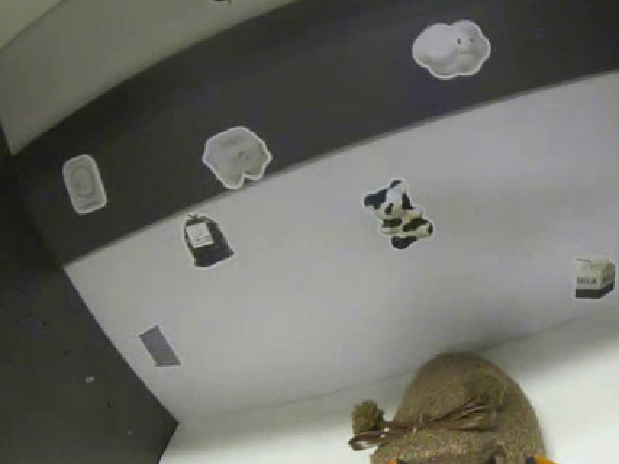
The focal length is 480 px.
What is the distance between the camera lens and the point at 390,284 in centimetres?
34.2

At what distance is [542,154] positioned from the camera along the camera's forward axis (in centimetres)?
28.7

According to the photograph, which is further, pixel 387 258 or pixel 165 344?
pixel 165 344

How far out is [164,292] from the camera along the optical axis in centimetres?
37.5

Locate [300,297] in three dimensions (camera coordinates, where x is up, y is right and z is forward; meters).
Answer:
(-0.058, -0.008, 0.358)

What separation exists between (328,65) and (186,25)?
0.115 m

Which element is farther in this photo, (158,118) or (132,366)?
(132,366)

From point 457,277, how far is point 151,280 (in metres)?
0.250

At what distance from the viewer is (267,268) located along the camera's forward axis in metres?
0.352

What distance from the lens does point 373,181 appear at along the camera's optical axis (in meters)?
0.315

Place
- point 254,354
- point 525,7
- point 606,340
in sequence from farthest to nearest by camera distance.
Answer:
1. point 254,354
2. point 606,340
3. point 525,7

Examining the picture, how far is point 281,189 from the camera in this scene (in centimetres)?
32.8

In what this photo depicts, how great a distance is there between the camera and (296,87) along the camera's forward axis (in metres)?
0.301

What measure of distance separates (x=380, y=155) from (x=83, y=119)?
0.798ft

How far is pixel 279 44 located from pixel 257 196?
12.2 cm

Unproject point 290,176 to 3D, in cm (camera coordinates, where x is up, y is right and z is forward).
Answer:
(4.4, -1.4, 32.3)

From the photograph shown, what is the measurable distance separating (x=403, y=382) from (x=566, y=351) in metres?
0.139

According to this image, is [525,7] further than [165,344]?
No

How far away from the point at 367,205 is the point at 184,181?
0.454ft

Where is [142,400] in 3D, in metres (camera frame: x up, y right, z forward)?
(-0.178, -0.176, 0.407)

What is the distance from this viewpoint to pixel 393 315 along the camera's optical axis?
351 millimetres

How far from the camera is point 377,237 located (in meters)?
0.330

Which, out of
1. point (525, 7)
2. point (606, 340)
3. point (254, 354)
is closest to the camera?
point (525, 7)
